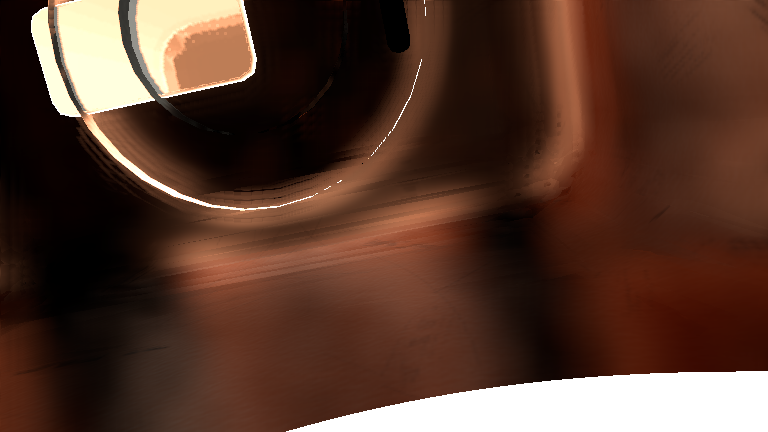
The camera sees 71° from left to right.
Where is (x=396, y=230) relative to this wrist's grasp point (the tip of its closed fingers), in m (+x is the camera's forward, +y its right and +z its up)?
(-0.105, 0.004, 0.000)

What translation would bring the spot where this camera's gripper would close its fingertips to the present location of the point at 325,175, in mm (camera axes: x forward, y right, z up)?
(-98, -4, 6)

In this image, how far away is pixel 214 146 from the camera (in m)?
0.061

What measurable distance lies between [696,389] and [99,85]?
0.080m

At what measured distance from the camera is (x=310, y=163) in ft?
0.200

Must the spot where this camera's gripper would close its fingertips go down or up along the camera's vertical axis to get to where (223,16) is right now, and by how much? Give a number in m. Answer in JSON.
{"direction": "up", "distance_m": 0.023}

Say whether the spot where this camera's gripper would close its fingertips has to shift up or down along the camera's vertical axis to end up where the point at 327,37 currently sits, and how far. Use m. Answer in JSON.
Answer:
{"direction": "up", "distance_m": 0.021}

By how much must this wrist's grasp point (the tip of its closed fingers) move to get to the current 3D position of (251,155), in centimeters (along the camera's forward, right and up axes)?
(-9.8, -1.3, 0.9)

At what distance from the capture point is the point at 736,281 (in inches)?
0.89

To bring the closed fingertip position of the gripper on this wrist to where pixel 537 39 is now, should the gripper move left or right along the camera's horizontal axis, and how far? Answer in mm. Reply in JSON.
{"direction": "right", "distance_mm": 18}

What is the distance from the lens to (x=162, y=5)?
58 mm

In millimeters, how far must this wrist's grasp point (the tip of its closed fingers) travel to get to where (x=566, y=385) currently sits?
207

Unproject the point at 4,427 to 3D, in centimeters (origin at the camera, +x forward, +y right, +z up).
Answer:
(2.5, -1.8, -1.0)

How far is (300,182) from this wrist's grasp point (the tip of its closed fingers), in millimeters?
99

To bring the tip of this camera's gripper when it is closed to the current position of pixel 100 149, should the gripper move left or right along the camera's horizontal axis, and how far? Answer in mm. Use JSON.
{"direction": "left", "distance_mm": 30}

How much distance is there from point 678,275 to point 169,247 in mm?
52

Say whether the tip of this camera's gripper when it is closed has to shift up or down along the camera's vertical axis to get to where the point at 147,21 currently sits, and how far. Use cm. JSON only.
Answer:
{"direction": "up", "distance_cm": 2.3}

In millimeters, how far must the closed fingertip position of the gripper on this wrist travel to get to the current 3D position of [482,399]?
195

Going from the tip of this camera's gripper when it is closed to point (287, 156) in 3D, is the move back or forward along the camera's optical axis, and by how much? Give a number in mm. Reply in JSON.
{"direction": "back", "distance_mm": 98}

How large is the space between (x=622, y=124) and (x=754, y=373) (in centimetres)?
4.5
